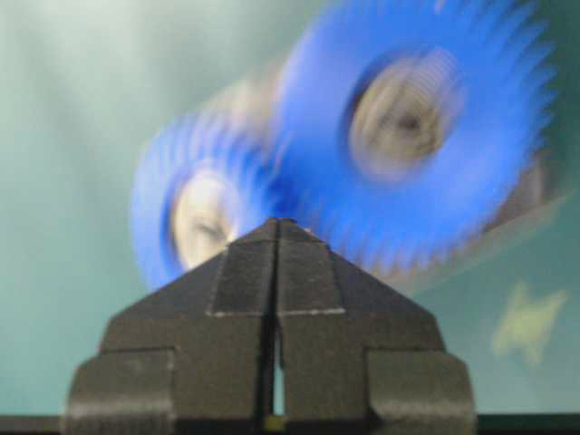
**Question:** In terms of depth, which comes first from the camera: point (64, 83) or point (406, 211)?
[A] point (64, 83)
[B] point (406, 211)
**Answer:** [B]

**Question:** In terms of depth, which comes first from the camera: point (44, 240) or point (538, 285)?
[A] point (538, 285)
[B] point (44, 240)
**Answer:** [A]

**Question:** In terms of depth, which comes first from the camera: point (430, 75) or point (136, 62)?
[A] point (430, 75)
[B] point (136, 62)
**Answer:** [A]

**Question:** What's the distance between point (538, 378) and point (136, 62)?
[A] 22.6 cm
[B] 13.7 cm
**Answer:** [A]

